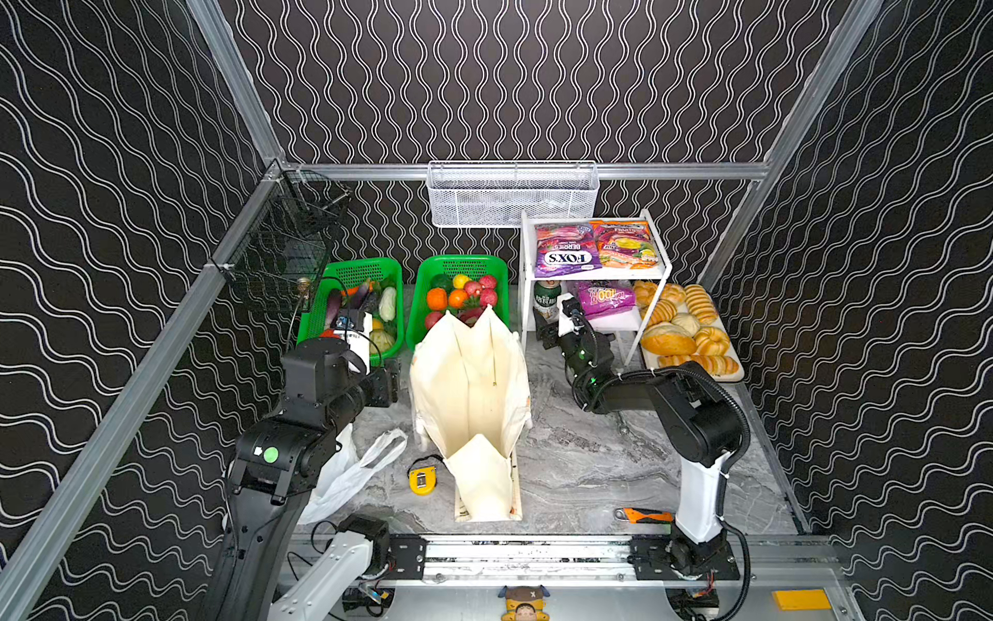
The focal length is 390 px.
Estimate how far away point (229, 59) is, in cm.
75.2
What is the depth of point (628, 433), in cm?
92.3
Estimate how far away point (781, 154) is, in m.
0.902
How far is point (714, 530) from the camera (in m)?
0.636
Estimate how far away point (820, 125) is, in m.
0.818
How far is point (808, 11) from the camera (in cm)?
72.4
